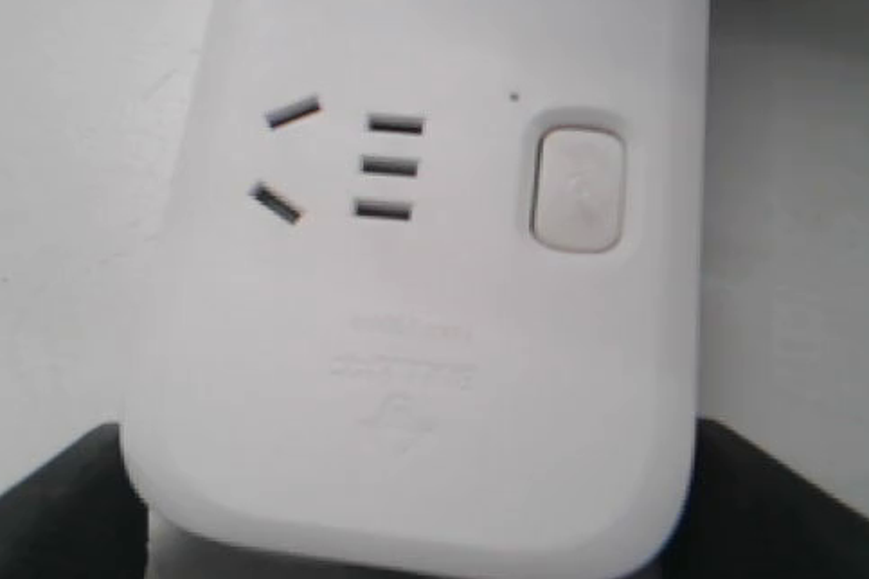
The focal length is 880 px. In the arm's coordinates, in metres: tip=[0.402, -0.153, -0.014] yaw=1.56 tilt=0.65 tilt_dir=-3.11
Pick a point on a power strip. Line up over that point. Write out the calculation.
Power strip: pixel (421, 328)
Spot straight below the gripper: (411, 521)
Offset right in the image ≈ 0.002 m
Offset up in the image ≈ 0.021 m
Image right, in the arm's axes = (cos(yaw), sin(yaw)) = (cos(1.56), sin(1.56)) = (0.011, 1.000)
Image up, in the arm's axes = (-sin(yaw), cos(yaw)) = (-1.000, 0.011)
Move = offset right × image right + offset up × image up = 0.002 × (0.011, 1.000) + 0.021 × (-1.000, 0.011) = (-0.021, 0.002) m
New position = tip + move = (0.402, -0.153) + (-0.021, 0.002) = (0.381, -0.151) m
Length of the move = √((-0.021)² + 0.002²) = 0.021 m
Lined up before moving (within 0.02 m)? 0.021 ≥ 0.02, so no
